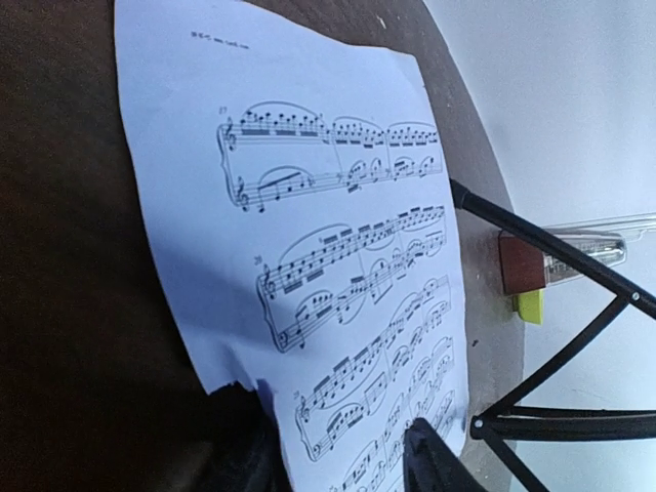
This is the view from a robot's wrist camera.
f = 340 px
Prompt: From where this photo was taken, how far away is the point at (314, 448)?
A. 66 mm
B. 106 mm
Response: B. 106 mm

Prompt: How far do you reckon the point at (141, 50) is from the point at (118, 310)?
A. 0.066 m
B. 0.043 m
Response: A. 0.066 m

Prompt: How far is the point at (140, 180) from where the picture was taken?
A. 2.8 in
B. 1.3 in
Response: A. 2.8 in

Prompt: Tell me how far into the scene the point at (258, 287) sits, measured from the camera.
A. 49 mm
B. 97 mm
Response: B. 97 mm

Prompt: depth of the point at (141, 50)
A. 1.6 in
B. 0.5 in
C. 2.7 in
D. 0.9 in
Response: C. 2.7 in

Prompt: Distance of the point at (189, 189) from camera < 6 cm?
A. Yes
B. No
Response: B. No

